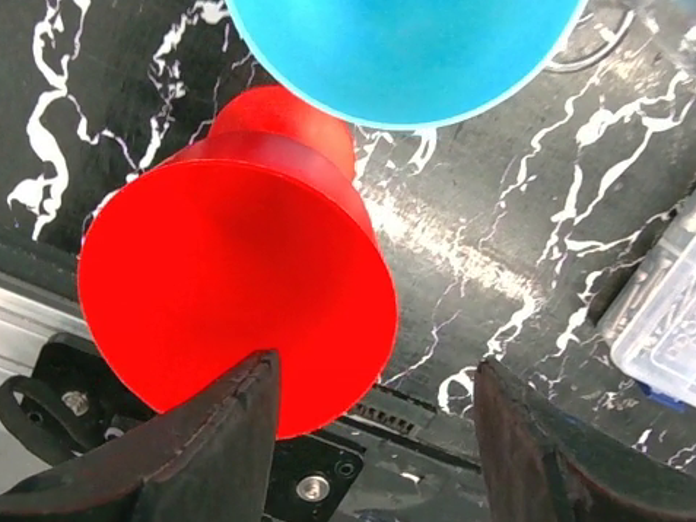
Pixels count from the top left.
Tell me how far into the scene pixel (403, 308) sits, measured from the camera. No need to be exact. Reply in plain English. Looks like 0.36 m.
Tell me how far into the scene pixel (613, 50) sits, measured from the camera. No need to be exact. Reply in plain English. Looks like 0.31 m.
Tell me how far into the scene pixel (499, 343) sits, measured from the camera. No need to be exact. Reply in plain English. Looks like 0.37 m.
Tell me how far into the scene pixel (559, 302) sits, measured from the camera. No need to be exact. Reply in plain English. Looks like 0.36 m.
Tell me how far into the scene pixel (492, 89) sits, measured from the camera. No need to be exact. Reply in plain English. Looks like 0.15 m.
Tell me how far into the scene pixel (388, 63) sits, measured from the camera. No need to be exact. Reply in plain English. Looks like 0.20 m.
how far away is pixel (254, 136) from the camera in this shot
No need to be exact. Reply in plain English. It's 0.19 m away.
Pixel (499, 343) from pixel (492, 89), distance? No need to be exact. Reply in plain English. Close to 0.24 m.
